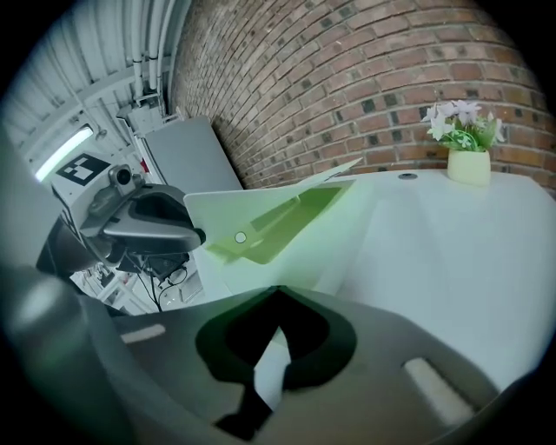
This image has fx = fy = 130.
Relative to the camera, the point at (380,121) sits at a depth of 0.30 m.
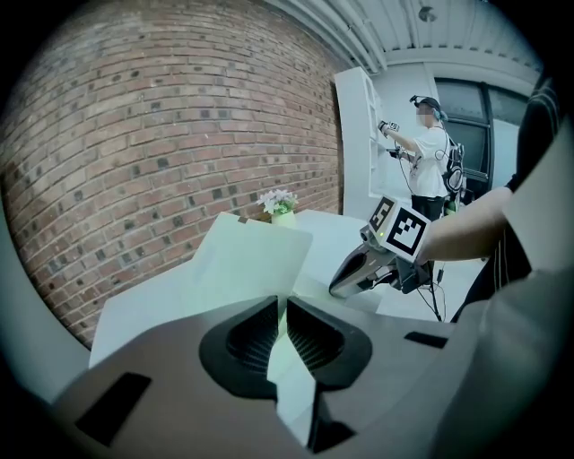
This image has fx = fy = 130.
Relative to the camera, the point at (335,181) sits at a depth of 1.20 m.
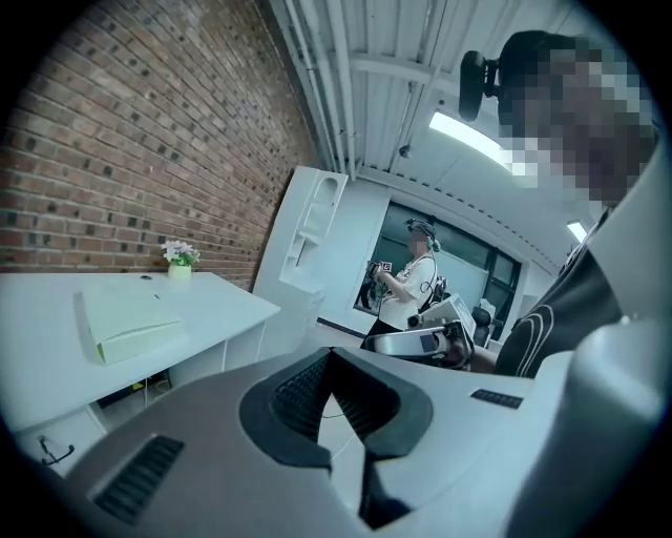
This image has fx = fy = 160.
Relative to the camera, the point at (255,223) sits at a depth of 1.29 m.
